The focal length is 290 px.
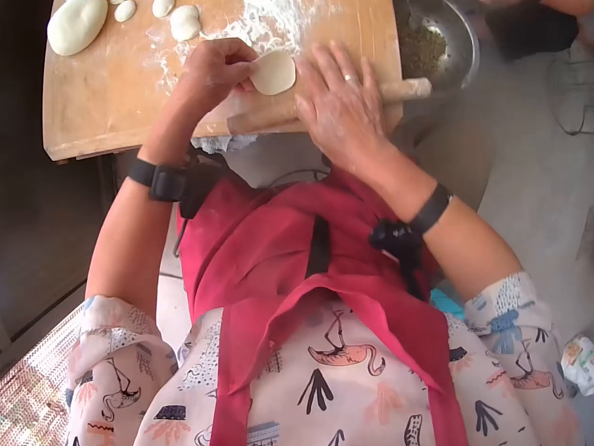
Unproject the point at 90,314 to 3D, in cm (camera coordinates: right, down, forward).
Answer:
(-19.2, 8.6, 21.1)

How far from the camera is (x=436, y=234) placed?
0.925ft

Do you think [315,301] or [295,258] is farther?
[295,258]

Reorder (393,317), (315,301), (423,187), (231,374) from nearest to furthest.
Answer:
(231,374) → (393,317) → (315,301) → (423,187)

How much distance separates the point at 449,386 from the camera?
0.16 m

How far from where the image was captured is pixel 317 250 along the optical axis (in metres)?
0.36

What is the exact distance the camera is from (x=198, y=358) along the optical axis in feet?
0.67

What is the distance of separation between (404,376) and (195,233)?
361 millimetres

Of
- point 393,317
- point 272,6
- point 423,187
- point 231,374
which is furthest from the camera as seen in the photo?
point 272,6

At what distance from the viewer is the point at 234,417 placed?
14.9cm

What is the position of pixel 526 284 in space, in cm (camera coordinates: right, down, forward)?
(24.3, 6.2, 22.8)

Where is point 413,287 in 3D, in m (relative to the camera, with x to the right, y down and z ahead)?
(0.161, 0.087, 0.366)

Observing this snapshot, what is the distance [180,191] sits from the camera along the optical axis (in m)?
0.26

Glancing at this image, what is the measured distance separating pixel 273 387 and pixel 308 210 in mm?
311

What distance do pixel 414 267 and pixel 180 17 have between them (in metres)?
0.47

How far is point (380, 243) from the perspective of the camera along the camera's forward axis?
1.062 feet

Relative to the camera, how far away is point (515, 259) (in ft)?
0.85

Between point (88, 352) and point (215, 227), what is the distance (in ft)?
0.96

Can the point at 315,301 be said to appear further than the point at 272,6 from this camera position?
No

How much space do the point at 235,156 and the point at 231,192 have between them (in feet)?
1.36

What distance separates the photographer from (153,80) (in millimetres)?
348

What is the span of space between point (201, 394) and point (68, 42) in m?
0.53

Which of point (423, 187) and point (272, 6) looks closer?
point (423, 187)
